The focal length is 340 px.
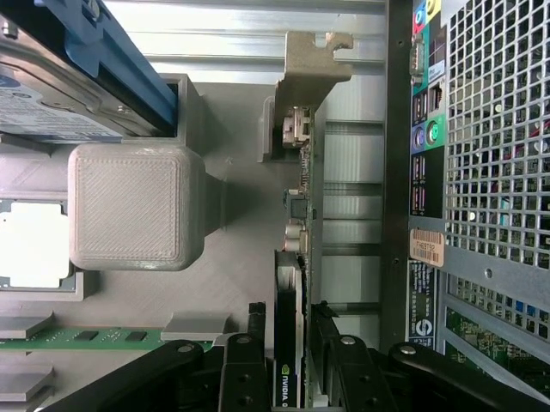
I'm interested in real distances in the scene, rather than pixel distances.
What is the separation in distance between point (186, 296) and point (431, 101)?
18.5 centimetres

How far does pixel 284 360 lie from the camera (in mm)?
143

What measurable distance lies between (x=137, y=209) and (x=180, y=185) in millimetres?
10

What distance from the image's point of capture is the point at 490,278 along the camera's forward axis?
13.4 cm

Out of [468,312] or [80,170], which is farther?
[468,312]

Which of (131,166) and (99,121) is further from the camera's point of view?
(99,121)

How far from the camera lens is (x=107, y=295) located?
0.214m

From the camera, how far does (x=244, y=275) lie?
21.7cm

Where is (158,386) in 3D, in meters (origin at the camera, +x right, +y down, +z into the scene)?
(-0.029, 0.044, 0.084)

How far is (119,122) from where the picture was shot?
147mm

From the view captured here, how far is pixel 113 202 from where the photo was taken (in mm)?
73

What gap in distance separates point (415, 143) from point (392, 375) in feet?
0.480

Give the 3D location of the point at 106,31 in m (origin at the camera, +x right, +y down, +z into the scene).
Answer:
(-0.049, -0.052, 0.097)

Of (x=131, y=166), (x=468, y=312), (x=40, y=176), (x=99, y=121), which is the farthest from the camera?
(x=40, y=176)

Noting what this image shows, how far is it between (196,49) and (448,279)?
8.38 inches

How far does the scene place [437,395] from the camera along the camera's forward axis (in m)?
0.085

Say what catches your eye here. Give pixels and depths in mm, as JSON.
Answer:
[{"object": "memory stick", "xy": [85, 336], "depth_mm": 199}, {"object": "processor chip", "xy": [30, 243], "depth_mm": 195}]

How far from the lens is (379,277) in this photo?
0.732 feet
